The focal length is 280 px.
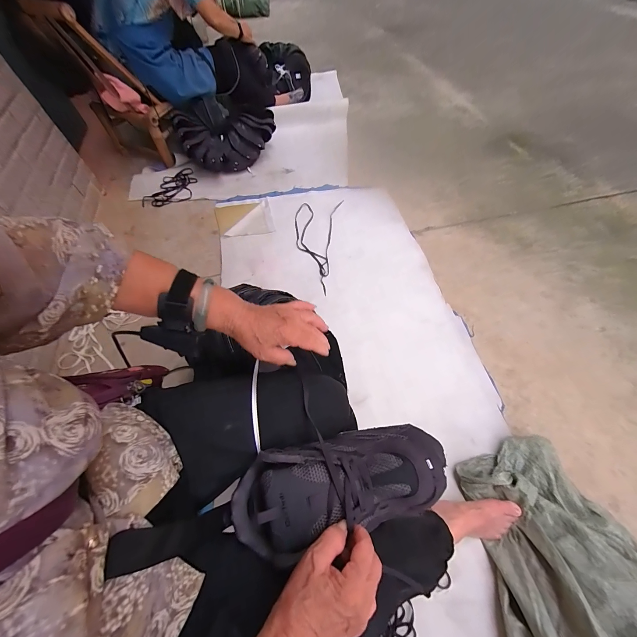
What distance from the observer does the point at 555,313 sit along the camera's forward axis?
949mm

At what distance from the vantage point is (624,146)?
1.51m

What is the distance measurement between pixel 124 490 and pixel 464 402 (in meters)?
0.80

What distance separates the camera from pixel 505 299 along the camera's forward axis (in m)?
0.98

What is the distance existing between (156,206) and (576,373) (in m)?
1.69

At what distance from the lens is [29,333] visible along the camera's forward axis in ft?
0.86

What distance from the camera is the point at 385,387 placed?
81.9 centimetres

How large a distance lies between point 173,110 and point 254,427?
4.814 ft

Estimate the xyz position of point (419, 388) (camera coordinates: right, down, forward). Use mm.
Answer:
(294, 202, 820)

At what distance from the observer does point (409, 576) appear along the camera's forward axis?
37.5cm

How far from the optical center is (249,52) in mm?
1410

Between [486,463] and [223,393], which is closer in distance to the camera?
[223,393]

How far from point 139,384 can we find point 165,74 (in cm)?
141.9

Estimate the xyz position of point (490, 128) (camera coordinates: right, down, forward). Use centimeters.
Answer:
(99.5, -109.9, 163.5)

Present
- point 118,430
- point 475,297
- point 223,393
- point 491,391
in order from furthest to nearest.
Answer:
point 475,297, point 491,391, point 223,393, point 118,430

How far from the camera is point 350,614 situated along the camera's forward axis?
0.812ft

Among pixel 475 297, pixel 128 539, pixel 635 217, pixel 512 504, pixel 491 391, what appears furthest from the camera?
pixel 635 217

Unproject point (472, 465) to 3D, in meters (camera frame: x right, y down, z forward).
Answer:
(0.376, 0.359, 0.690)

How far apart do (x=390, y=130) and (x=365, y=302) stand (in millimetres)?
1075

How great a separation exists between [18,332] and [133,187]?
4.414ft

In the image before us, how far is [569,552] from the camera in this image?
22.70 inches

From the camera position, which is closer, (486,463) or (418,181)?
(486,463)
